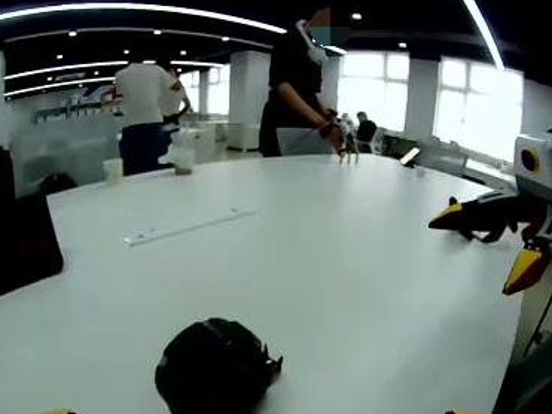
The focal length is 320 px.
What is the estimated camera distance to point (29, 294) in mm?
357

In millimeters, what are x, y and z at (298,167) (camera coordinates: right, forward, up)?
(98, 1394, 177)

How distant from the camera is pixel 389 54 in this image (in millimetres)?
5322

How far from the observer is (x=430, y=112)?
4.900 meters

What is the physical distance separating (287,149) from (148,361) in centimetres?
156.3

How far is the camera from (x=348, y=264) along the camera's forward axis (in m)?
0.513

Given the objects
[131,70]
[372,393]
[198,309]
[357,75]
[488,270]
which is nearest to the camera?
[372,393]

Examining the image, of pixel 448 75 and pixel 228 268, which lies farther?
pixel 448 75

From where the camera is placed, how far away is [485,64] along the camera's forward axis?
155.02 inches

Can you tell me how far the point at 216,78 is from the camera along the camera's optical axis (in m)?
6.584

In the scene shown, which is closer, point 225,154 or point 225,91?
point 225,154

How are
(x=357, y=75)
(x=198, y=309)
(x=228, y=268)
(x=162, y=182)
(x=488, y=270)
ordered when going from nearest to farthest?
(x=198, y=309)
(x=228, y=268)
(x=488, y=270)
(x=162, y=182)
(x=357, y=75)

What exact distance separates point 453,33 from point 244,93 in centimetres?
403.4

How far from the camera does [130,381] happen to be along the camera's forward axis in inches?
9.55

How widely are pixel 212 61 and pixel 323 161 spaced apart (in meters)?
5.952

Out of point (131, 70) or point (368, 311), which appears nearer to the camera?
point (368, 311)

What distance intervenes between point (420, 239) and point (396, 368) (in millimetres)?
440

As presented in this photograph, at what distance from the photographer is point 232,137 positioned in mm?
6060

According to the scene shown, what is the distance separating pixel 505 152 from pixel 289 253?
5080 millimetres

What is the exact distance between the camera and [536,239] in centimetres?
24.7

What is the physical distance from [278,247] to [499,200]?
1.228 feet

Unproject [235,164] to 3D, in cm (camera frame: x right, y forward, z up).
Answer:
(-17.3, 136.2, 18.8)

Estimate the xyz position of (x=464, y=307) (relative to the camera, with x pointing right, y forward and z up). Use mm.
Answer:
(292, 401, -139)
